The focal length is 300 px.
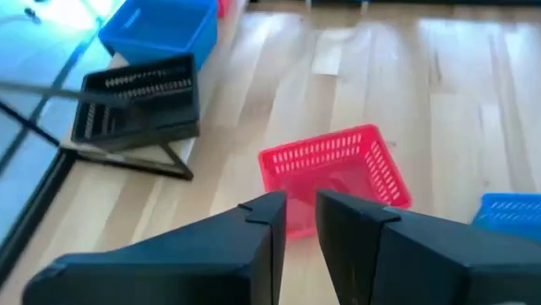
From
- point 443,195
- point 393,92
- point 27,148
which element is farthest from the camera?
point 27,148

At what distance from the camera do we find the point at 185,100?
1.474ft

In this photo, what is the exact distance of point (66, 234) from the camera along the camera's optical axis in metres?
0.404

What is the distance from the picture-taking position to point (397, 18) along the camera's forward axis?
0.547 meters

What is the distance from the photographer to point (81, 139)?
1.251 ft

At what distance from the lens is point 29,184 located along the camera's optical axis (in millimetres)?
1351

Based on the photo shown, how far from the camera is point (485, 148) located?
1.318ft

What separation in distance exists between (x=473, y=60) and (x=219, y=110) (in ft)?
1.370

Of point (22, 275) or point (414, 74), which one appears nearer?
point (22, 275)

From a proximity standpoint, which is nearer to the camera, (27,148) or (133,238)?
(133,238)

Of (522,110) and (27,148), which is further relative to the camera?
(27,148)

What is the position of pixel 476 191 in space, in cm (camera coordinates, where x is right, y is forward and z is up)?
(26.0, 37.4, -5.0)

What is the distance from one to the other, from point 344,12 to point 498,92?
298 mm

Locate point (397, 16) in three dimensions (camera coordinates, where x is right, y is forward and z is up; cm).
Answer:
(23.6, 55.2, 25.3)

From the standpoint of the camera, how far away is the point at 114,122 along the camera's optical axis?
1.420ft

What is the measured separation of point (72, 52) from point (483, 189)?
7.121 feet

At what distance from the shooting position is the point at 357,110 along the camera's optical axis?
0.454 meters

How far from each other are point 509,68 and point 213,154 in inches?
18.77

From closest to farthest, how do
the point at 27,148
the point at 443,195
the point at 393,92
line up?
1. the point at 443,195
2. the point at 393,92
3. the point at 27,148

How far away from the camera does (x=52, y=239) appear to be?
40.2cm

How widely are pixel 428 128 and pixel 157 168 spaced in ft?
1.289

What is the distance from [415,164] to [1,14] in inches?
113.80

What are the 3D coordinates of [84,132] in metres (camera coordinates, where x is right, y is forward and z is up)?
(-0.251, 0.398, 0.027)
